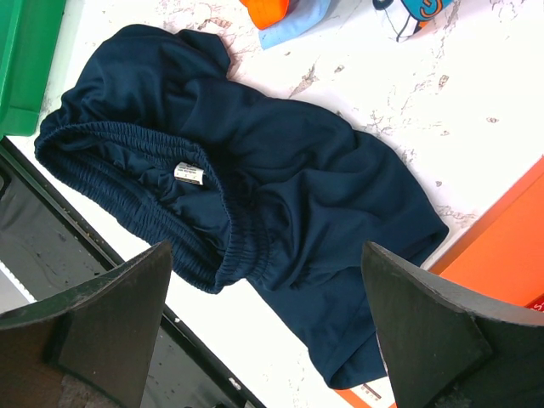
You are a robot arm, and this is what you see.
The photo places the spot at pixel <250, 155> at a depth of 13 inches.
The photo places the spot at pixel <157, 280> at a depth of 5 inches.
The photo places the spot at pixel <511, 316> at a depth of 3 inches.
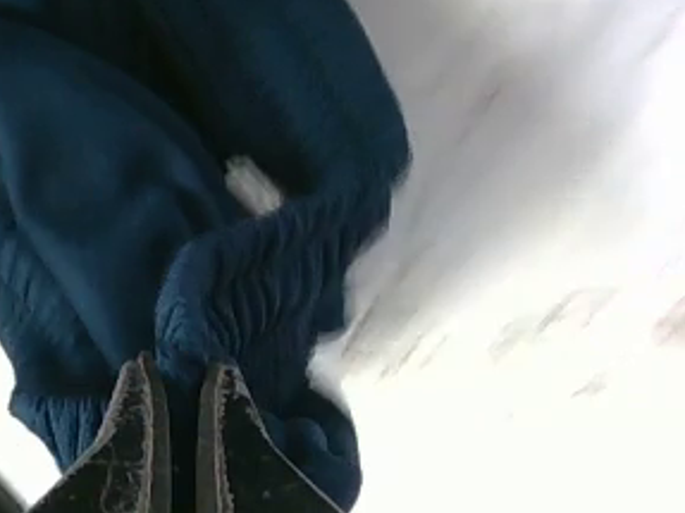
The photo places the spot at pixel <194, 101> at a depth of 9 inches.
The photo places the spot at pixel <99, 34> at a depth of 9 inches.
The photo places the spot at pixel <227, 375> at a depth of 5 inches.
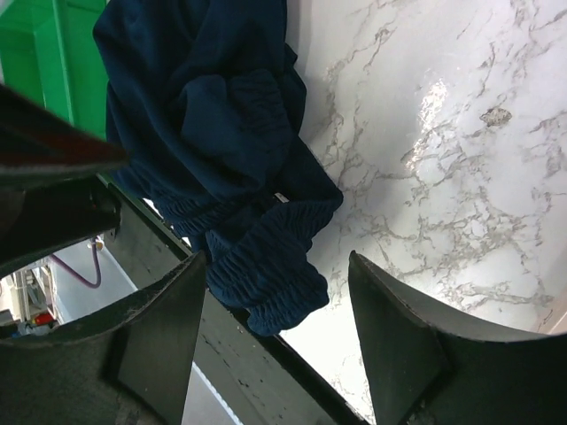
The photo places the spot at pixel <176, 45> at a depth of 10 inches.
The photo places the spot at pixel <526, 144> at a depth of 6 inches.
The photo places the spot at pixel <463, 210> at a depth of 7 inches.
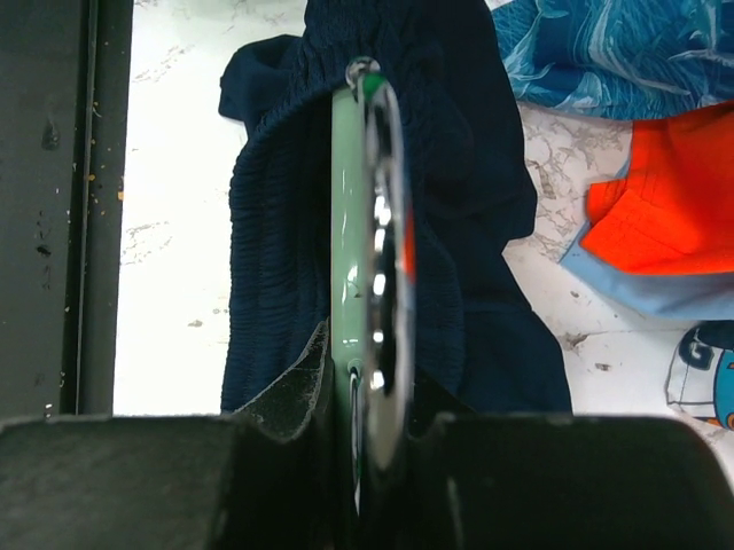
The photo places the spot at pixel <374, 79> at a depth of 4 inches.
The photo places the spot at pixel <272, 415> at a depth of 3 inches.
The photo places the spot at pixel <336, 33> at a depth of 5 inches.
